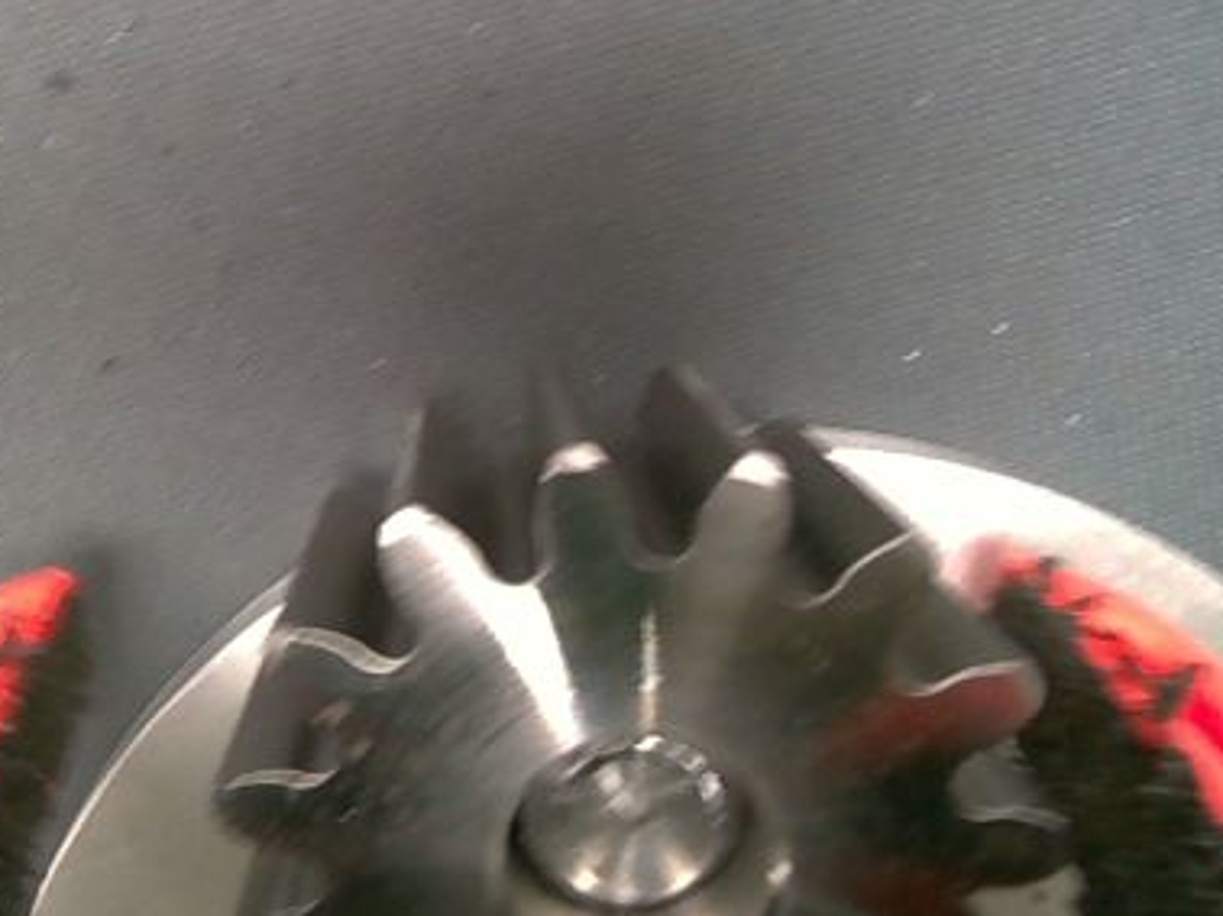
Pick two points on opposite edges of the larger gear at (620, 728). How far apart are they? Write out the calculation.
Actual size ≈ 4.5 cm
Edges: (241, 728), (1017, 728)
Size in the image = 1017 − 241 = 776 px
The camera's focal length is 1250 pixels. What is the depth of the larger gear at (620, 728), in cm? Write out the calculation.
Distance = focal length × actual size ÷ size in the image = 1250 × 4.5 ÷ 776 = 7.2 cm
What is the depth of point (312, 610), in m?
0.077
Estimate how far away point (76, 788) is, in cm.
11.2
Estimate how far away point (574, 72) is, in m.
0.105
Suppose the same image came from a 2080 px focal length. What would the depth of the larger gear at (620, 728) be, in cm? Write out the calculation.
Distance = focal length × actual size ÷ size in the image = 2080 × 4.5 ÷ 776 = 12.1 cm
